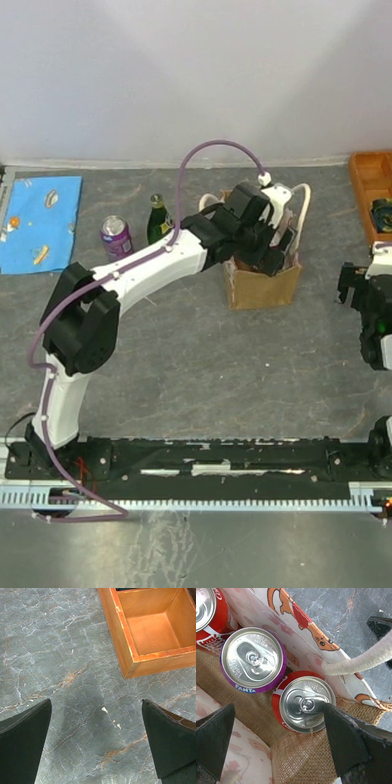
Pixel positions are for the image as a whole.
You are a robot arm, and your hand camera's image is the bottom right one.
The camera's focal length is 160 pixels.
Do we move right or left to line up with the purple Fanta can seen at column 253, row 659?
Left.
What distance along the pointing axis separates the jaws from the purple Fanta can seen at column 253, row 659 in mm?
About 27 mm.
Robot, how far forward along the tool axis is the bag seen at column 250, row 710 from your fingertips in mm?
About 51 mm.
